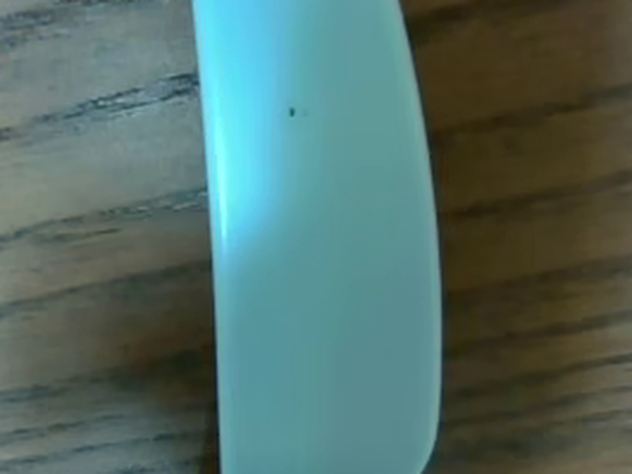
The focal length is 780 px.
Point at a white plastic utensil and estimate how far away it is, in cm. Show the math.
Location: (327, 272)
Edge pixels: (218, 318), (439, 306)
Span in the image = √((439 - 218)² + (318 - 306)²) = 221 px
Real span ≈ 2.2 cm
Distance = focal length · real span / span in the image = 780 · 2.2 / 221 = 7.8 cm
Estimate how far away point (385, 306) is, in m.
0.08
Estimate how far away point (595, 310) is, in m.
0.08
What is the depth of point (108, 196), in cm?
7.7
